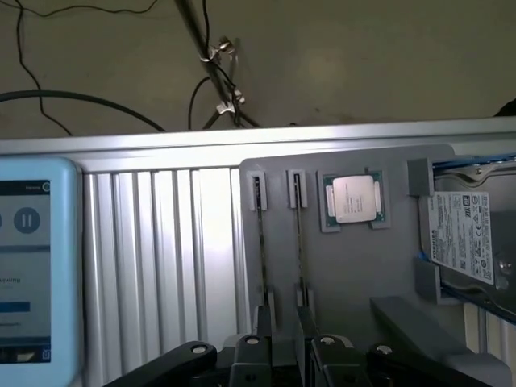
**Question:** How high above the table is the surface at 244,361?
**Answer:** 22.6 cm

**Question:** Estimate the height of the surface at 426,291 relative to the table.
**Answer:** 2.9 cm

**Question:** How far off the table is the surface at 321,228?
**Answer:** 1.6 cm

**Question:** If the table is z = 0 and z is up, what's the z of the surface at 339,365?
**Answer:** 22.9 cm

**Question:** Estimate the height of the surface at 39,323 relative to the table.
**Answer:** 3.1 cm

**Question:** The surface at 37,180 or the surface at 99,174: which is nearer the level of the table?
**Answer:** the surface at 99,174

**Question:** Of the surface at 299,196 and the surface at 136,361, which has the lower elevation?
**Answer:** the surface at 136,361

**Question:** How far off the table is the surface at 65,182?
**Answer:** 3.1 cm

